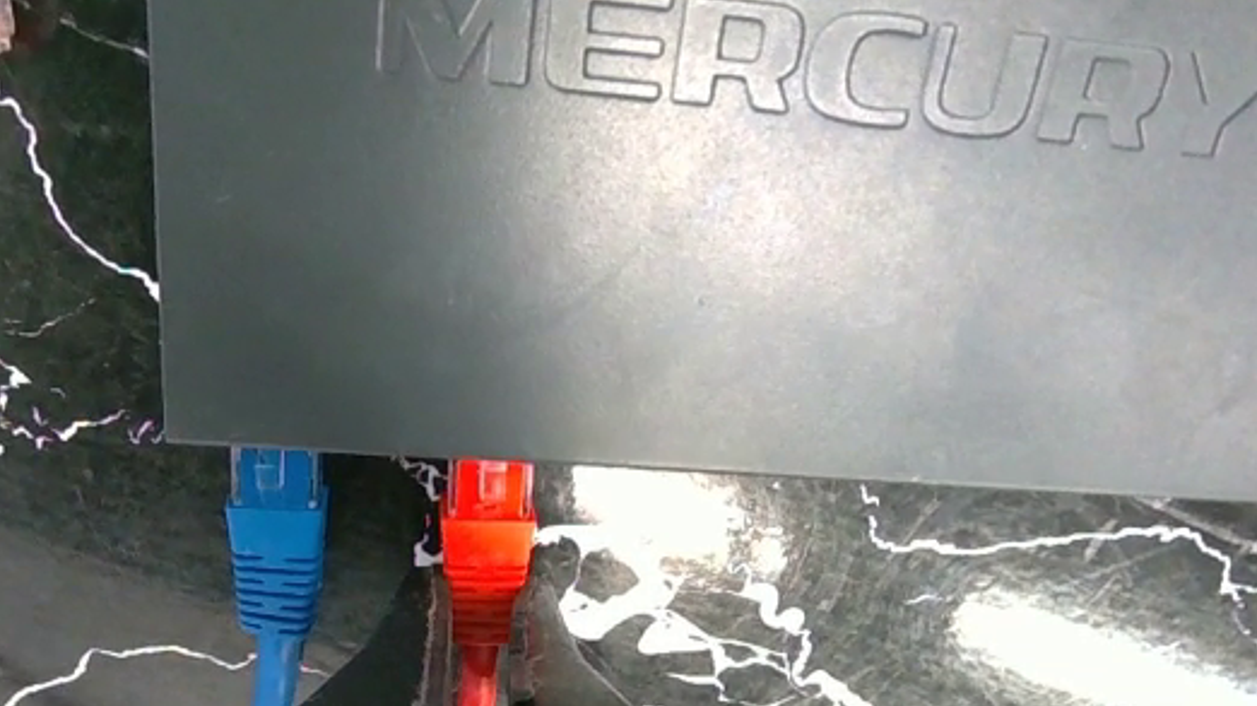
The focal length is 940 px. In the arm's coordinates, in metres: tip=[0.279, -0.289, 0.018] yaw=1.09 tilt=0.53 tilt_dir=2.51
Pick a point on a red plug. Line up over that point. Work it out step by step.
Red plug: at (487, 507)
Where the gripper would land: (487, 600)
Offset right in the picture ≈ -0.001 m
Offset up in the picture ≈ 0.020 m
Picture right, in the arm's axes = (cos(yaw), sin(yaw)) = (cos(1.09), sin(1.09)) = (0.462, 0.887)
Picture up, in the arm's axes = (-sin(yaw), cos(yaw)) = (-0.887, 0.462)
Move = offset right * picture right + offset up * picture up = -0.001 * (0.462, 0.887) + 0.020 * (-0.887, 0.462) = (-0.018, 0.008) m
Goal = tip + move = (0.279, -0.289) + (-0.018, 0.008) = (0.261, -0.281) m
Length of the move = sqrt((-0.018)^2 + 0.008^2) = 0.01970 m
Lined up before the move (within 0.02 m)? 0.01970 < 0.02, so yes
